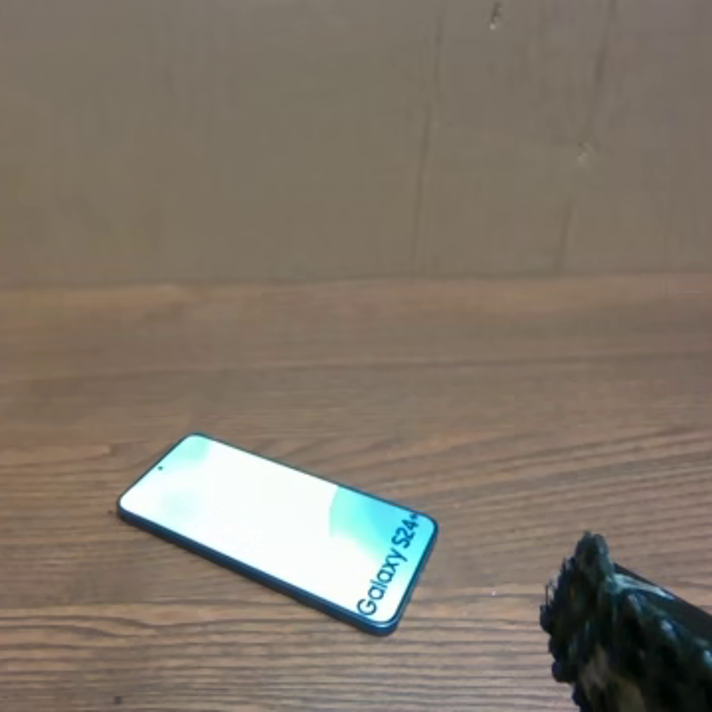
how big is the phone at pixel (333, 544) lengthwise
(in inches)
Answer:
6.2 inches.
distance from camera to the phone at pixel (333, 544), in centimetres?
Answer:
31.7 centimetres.
